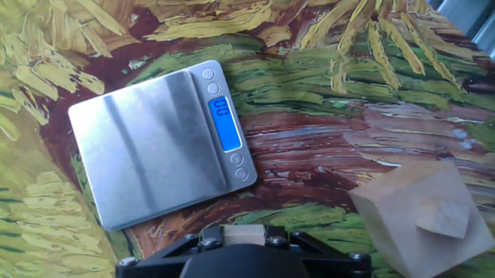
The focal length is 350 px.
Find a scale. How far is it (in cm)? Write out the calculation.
Pixel: (147, 147)
Endpoints: (85, 171), (238, 120)
Apparent size = √((238 − 85)² + (171 − 120)²) = 161 px
Real size ≈ 12.5 cm
Distance from the camera = focal length × real size ÷ apparent size = 350 × 12.5 ÷ 161 = 27.2 cm
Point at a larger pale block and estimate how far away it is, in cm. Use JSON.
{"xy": [421, 215], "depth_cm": 21.3}
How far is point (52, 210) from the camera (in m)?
0.28
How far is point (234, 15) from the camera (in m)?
0.29
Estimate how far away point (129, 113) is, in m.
0.27
